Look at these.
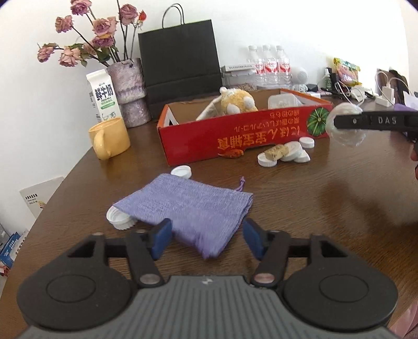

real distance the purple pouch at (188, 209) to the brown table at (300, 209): 4.8 in.
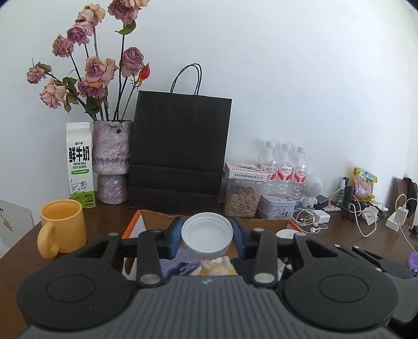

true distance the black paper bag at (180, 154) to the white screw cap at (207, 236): 15.3 in.
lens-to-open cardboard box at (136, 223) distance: 12.9 in.
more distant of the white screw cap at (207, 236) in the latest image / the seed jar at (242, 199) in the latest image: The seed jar.
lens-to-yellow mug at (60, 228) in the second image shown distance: 10.3 in.
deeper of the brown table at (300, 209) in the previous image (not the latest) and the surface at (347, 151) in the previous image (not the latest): The surface at (347, 151) in the previous image (not the latest).
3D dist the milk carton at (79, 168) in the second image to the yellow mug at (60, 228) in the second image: 8.4 in.
